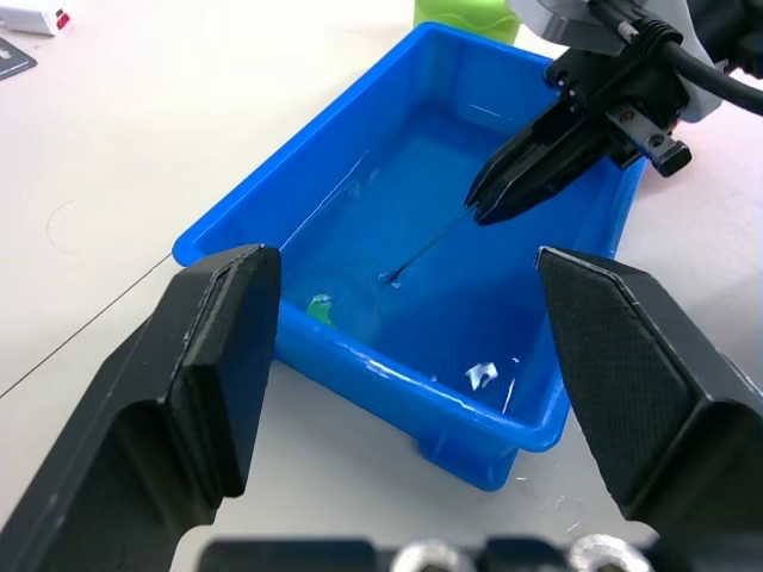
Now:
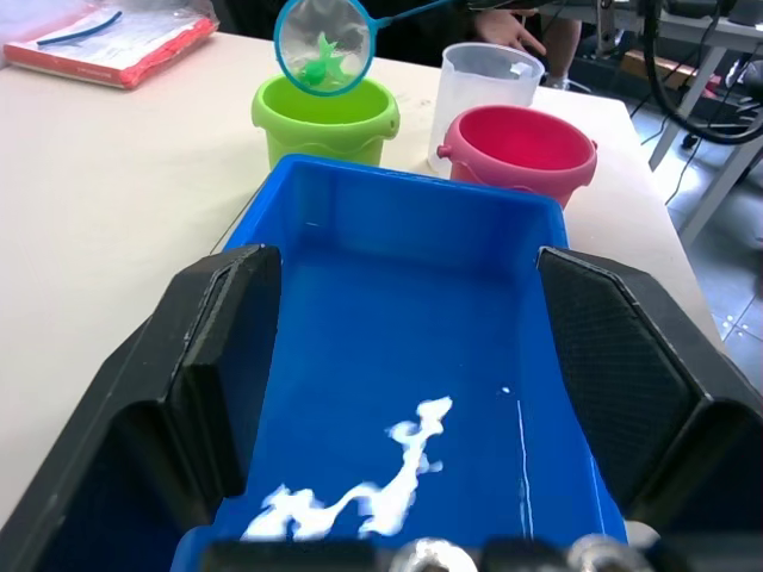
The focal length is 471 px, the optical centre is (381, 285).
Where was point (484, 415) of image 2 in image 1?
hidden
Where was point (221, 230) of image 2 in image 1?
hidden
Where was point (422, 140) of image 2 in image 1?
hidden
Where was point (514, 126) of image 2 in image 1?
hidden
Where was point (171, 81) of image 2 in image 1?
out of view
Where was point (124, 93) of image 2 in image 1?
out of view
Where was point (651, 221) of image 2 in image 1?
out of view
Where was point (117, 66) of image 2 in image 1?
out of view
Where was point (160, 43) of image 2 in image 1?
out of view
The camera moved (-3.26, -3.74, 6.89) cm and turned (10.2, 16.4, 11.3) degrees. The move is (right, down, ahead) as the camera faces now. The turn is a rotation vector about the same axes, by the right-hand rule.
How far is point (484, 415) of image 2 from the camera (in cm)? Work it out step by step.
In image 1: hidden, so can't triangulate
Depth ~ 25.6 cm
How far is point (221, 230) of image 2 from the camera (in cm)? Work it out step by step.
In image 1: hidden, so can't triangulate
Depth ~ 36.5 cm
